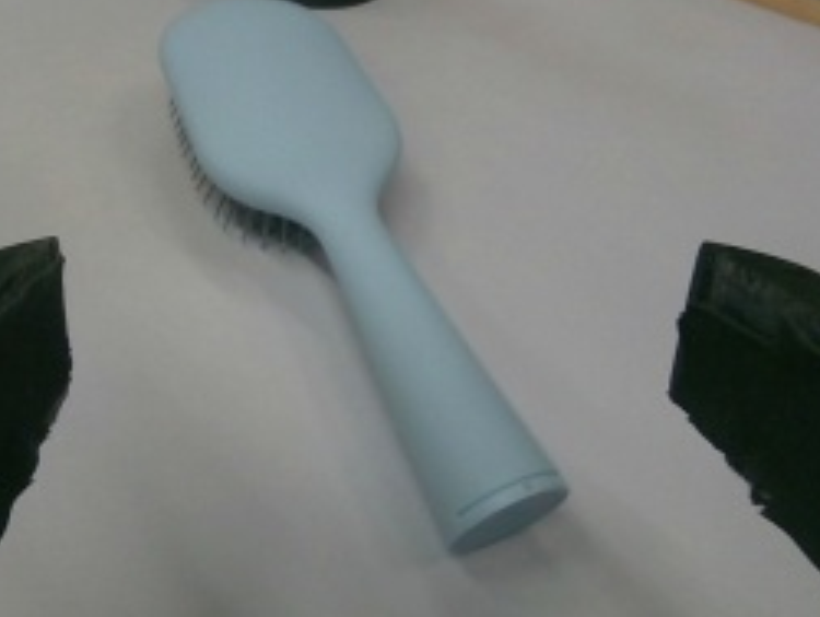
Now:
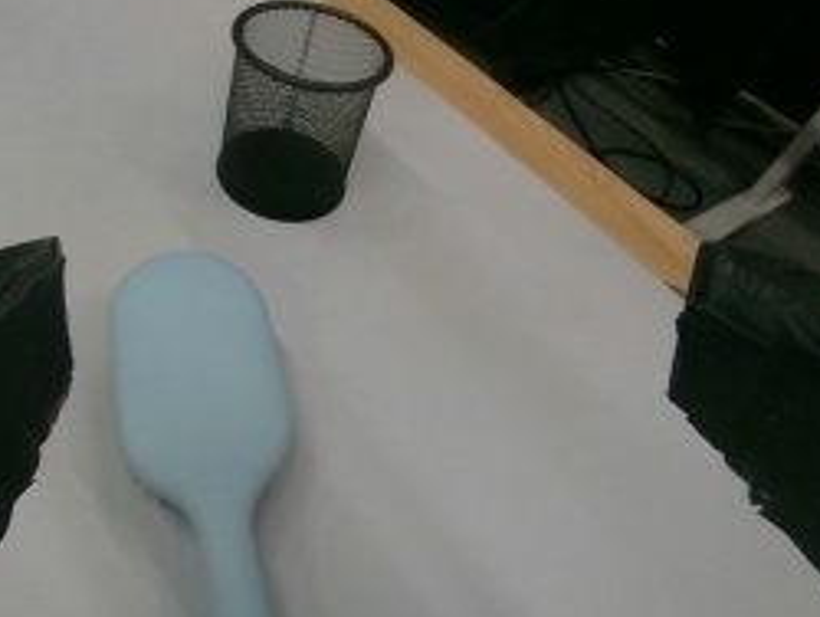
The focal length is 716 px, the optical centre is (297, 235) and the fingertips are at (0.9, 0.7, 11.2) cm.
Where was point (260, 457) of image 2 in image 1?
[372, 153]
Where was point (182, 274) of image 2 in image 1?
[233, 13]
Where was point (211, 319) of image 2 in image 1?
[278, 43]
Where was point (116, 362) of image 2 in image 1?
[177, 99]
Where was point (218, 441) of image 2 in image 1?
[317, 139]
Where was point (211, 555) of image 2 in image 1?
[338, 245]
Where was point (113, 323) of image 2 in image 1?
[165, 65]
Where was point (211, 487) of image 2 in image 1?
[324, 181]
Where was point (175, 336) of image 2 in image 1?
[241, 61]
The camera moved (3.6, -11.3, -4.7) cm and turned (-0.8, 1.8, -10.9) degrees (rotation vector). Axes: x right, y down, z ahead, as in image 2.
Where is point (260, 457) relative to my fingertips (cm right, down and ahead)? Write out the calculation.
Match in image 1: (372, 153)
Lens distortion: small
Without the rotation = (372, 153) rotated by (0.8, -1.8, 10.9) degrees = (365, 157)
Shift in y = 157 − 457 = -300 px
Pixels from centre = 157 − 235 = -78 px
Depth = (focal length × move down − pixels from centre × move ahead) ÷ shift = (716 × (-11.3) − (-78) × (-4.7)) ÷ (-300) = (-8090.8 − 366.6) ÷ (-300) = -8457.4 ÷ (-300) = 28.2 cm
Right of the camera = (x − centre x) × depth ÷ focal length = (260 − 297) × 28.2 ÷ 716 = -1.5 cm
Down from the camera = (y − centre y) × depth ÷ focal length = (457 − 235) × 28.2 ÷ 716 = 8.7 cm
Offset = (right, down, depth) − fingertips = (-1.5, 8.7, 28.2) − (0.9, 0.7, 11.2) = (-2.4, 8.0, 17.0) cm
Between the fingers? no
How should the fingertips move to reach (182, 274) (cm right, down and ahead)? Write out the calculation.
Match in image 1: (233, 13)
Lens distortion: small
Without the rotation = (233, 13) rotated by (0.8, -1.8, 10.9) degrees = (255, -9)
Shift in y = -9 − 274 = -283 px
Pixels from centre = -9 − 235 = -244 px
Depth = (focal length × move down − pixels from centre × move ahead) ÷ shift = (716 × (-11.3) − (-244) × (-4.7)) ÷ (-283) = (-8090.8 − 1146.8) ÷ (-283) = -9237.6 ÷ (-283) = 32.6 cm
Right of the camera = (x − centre x) × depth ÷ focal length = (182 − 297) × 32.6 ÷ 716 = -5.2 cm
Down from the camera = (y − centre y) × depth ÷ focal length = (274 − 235) × 32.6 ÷ 716 = 1.8 cm
Offset = (right, down, depth) − fingertips = (-5.2, 1.8, 32.6) − (0.9, 0.7, 11.2) = (-6.1, 1.1, 21.4) cm
Between the fingers? no
